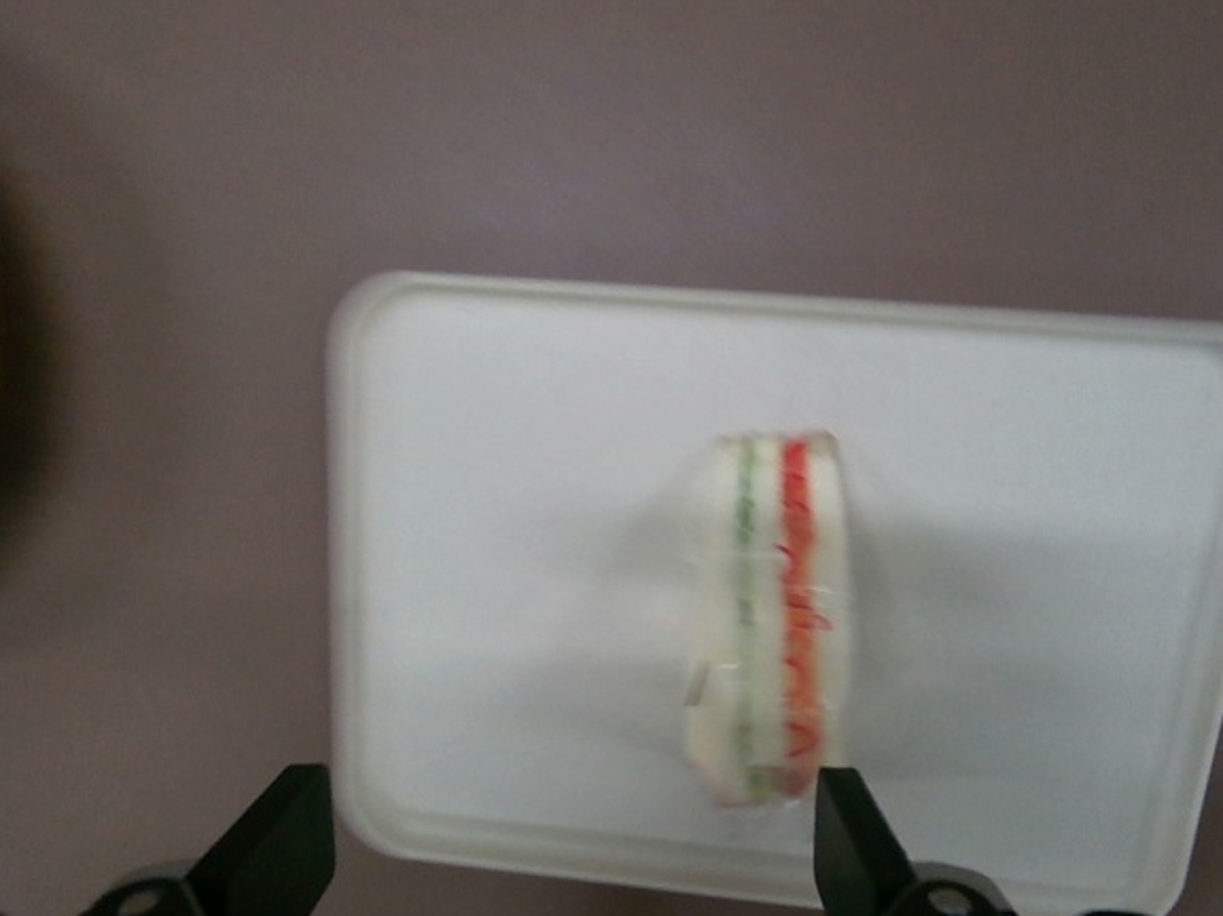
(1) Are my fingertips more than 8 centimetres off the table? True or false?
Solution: True.
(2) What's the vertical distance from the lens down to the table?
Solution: Approx. 34.3 centimetres.
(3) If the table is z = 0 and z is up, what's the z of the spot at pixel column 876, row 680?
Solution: Approx. 0.0 centimetres.
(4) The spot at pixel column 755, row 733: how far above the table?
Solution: Approx. 6.8 centimetres.
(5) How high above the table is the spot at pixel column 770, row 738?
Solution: Approx. 6.9 centimetres.
